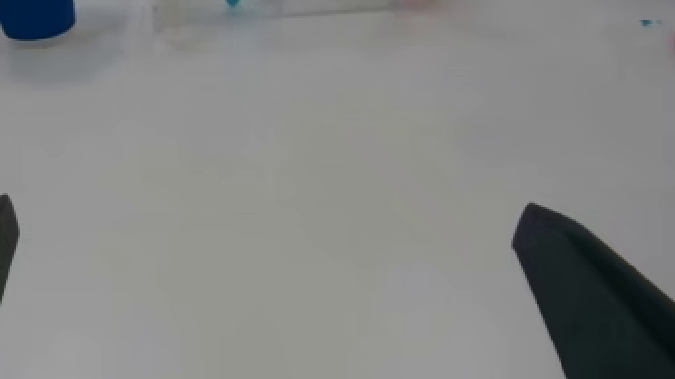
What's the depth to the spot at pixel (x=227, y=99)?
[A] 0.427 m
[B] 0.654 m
[A] 0.427 m
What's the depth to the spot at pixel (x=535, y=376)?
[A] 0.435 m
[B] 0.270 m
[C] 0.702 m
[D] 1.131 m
[B] 0.270 m
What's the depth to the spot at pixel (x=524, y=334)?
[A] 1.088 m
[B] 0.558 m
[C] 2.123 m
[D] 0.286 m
[D] 0.286 m
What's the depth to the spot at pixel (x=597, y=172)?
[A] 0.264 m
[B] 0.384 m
[B] 0.384 m
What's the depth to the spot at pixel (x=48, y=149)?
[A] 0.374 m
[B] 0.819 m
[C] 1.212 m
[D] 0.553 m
[A] 0.374 m
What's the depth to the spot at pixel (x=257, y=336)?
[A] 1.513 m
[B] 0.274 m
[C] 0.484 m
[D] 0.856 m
[B] 0.274 m
